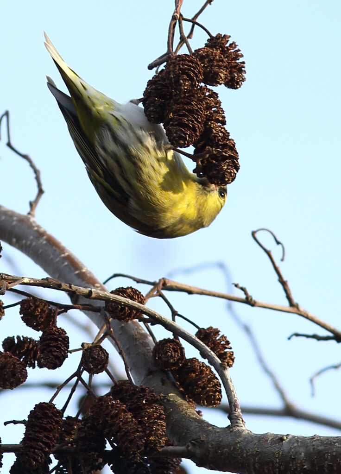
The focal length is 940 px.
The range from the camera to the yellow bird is 42.1 cm.
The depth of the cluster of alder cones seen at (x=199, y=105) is 35.2 cm.
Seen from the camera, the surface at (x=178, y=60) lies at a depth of 34.7 cm.
